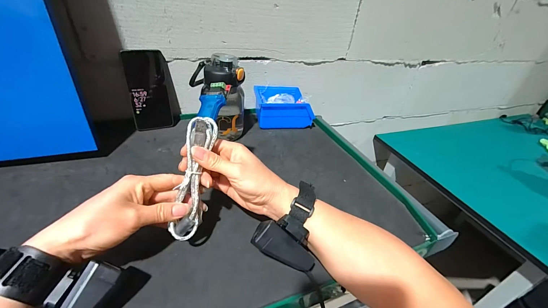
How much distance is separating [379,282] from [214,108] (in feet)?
0.931

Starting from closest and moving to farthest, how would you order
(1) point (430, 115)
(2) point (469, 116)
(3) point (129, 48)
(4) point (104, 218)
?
(4) point (104, 218) < (3) point (129, 48) < (1) point (430, 115) < (2) point (469, 116)

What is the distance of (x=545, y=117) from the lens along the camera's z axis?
4.150ft

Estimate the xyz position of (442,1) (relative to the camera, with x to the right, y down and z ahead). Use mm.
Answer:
(486, -438, 715)

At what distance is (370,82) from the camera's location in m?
0.766

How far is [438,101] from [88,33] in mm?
1112

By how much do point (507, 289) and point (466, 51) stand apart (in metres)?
0.746

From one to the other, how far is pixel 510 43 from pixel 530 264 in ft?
2.686

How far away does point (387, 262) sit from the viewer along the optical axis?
0.270 metres

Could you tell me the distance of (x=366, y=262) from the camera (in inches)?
10.75

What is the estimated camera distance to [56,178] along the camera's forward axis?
15.84 inches

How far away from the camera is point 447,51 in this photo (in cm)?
82.6

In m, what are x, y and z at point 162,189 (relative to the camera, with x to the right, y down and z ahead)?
(-0.129, 0.041, 0.287)

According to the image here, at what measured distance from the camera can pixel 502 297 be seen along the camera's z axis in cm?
64.4

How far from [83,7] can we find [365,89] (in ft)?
2.343

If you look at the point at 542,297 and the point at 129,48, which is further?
the point at 542,297

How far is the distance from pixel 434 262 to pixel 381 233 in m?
1.654

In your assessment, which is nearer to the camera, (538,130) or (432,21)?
(432,21)

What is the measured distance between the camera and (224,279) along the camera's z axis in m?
0.290

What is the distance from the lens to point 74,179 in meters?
0.404

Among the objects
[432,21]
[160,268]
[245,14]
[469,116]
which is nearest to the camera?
[160,268]

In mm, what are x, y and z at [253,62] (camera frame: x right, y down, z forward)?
(-48, -221, 599)
